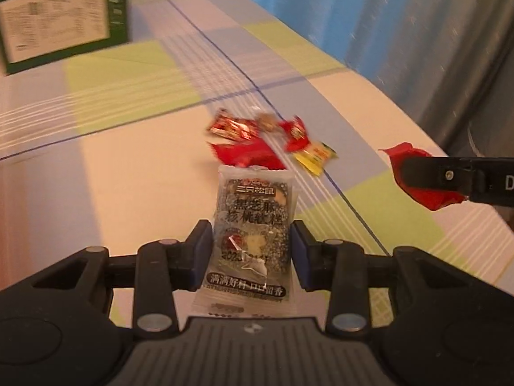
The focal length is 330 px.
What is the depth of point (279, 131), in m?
0.355
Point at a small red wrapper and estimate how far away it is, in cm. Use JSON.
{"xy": [252, 153], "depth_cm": 29.4}
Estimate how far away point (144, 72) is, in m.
0.409
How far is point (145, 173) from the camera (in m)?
0.298
